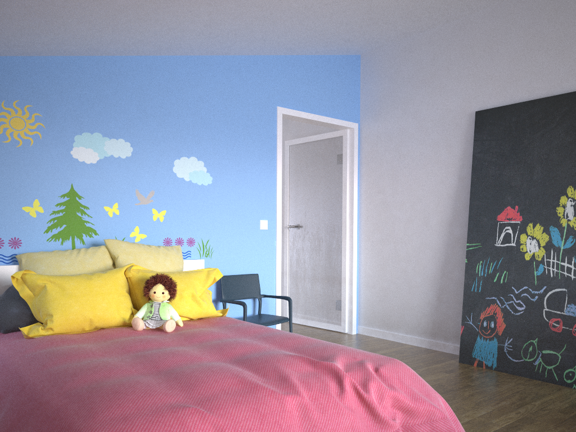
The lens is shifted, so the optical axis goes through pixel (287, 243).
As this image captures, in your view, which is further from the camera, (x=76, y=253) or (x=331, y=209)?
(x=331, y=209)

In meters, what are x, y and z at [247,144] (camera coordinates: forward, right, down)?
(4.18, -0.34, -0.83)

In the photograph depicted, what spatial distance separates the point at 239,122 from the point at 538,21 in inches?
93.8

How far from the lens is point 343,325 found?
200 inches

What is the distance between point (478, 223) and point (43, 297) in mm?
3112

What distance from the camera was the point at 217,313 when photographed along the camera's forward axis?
3.20 metres

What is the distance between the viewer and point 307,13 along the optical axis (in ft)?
10.7

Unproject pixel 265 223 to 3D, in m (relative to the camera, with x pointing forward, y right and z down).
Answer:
(4.31, -0.19, -0.18)

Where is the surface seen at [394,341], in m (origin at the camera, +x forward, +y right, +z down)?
(4.70, 1.01, 0.93)

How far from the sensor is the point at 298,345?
2.45m

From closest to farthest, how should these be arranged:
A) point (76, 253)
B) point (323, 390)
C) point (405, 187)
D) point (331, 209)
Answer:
point (323, 390) < point (76, 253) < point (405, 187) < point (331, 209)

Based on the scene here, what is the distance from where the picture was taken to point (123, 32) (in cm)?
299

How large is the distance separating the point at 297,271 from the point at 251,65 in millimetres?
2320

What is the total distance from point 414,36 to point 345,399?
3717 millimetres

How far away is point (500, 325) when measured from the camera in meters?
3.71

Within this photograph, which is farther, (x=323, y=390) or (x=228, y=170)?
(x=228, y=170)

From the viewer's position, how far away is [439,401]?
2.16 metres

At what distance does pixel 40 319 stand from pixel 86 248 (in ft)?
2.02

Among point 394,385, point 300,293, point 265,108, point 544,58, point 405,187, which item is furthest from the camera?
point 300,293

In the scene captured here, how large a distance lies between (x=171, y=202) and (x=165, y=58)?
1.07 m

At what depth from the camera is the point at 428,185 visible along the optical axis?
442cm

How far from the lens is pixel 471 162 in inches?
161

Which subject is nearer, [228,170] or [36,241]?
[36,241]
